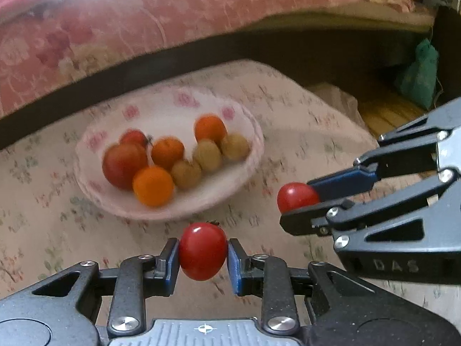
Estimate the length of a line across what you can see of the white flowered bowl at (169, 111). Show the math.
Actual size: about 17.7 cm
Edge pixels: (75, 175), (262, 132)
Apparent size = sqrt((262 - 75)^2 + (175 - 132)^2) = 192 px
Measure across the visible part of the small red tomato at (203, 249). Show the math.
Actual size: about 3.1 cm
Edge pixels: (203, 222), (203, 280)
Apparent size = 280 - 222 = 58 px
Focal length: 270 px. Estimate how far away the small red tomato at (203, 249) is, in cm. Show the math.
Depth = focal length * actual size / apparent size = 270 * 3.1 / 58 = 14.4 cm
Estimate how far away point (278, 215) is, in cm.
22.3
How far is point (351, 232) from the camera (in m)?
0.110
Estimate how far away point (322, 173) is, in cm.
25.1
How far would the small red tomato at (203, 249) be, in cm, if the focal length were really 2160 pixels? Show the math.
Depth = focal length * actual size / apparent size = 2160 * 3.1 / 58 = 115.4 cm
